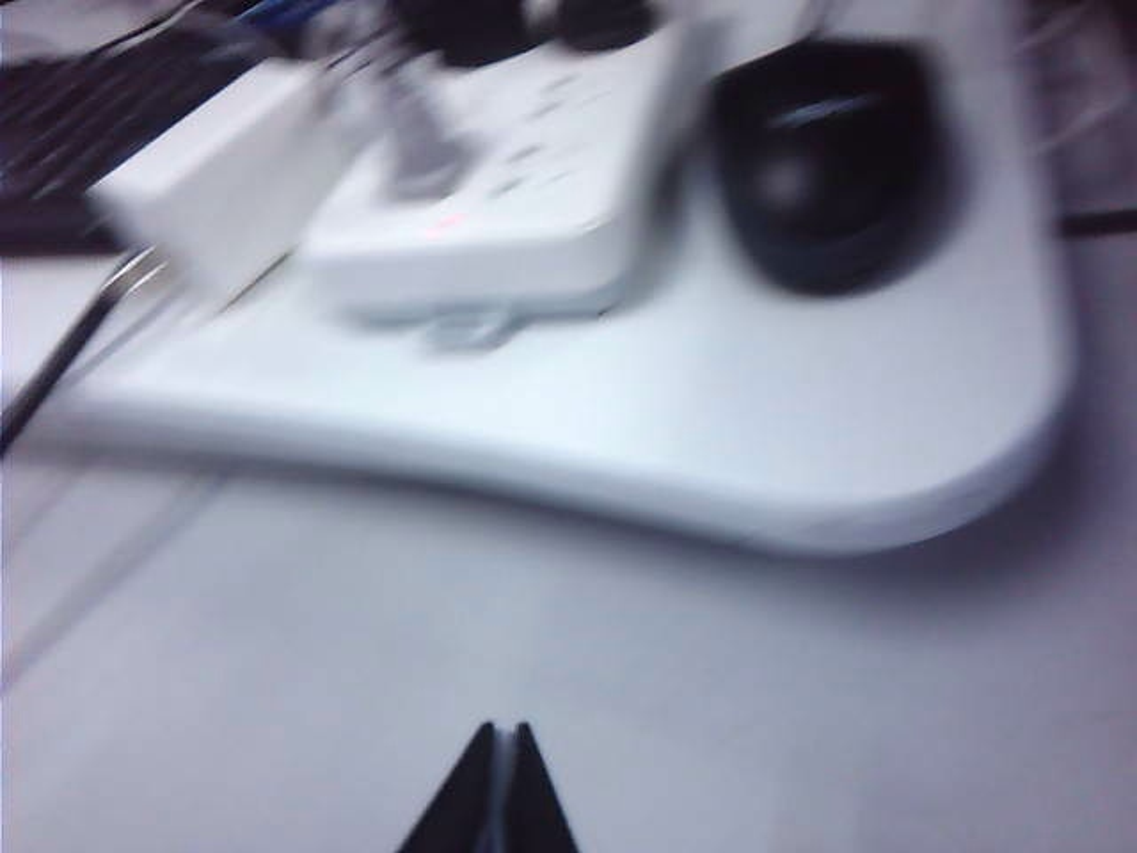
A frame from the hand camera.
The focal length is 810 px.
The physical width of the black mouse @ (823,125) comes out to 5.2 centimeters.
